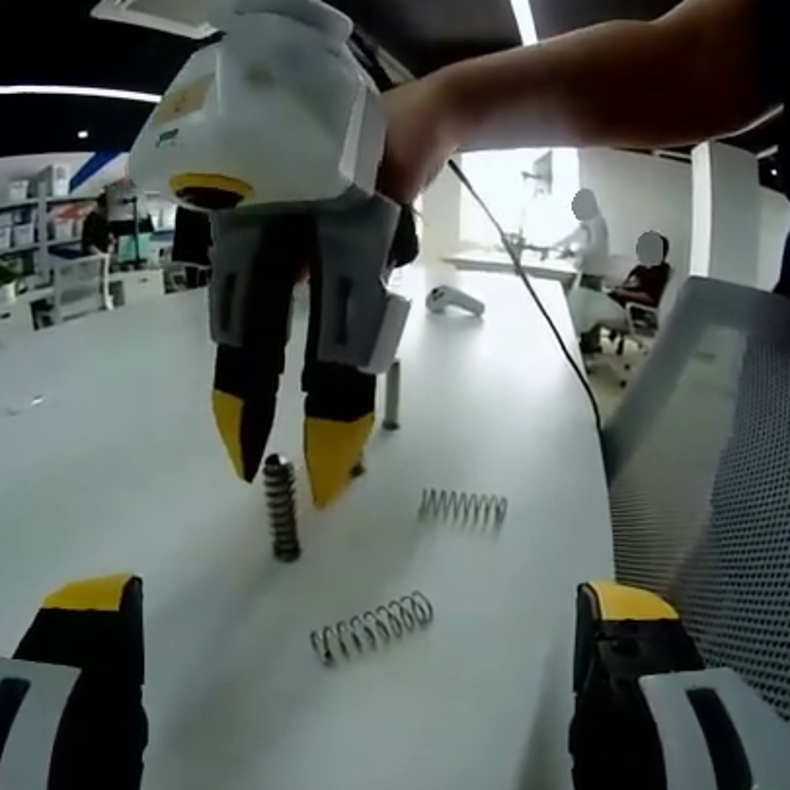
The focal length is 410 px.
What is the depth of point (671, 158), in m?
3.23
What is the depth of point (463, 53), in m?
3.01
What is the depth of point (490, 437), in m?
0.34
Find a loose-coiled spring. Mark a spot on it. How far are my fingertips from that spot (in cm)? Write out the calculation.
Where the fingertips would meet: at (382, 589), depth ≈ 11.6 cm
Loose-coiled spring: at (441, 504), depth ≈ 25.1 cm
Forward = object depth - fingertip depth = 25.1 - 11.6 = 13.5 cm
Right of the fingertips ≈ 4.1 cm
Down from the fingertips ≈ 1.0 cm
Distance = √(forward² + right² + down²) = √(13.5² + 4.1² + 1.0²) = 14.1 cm
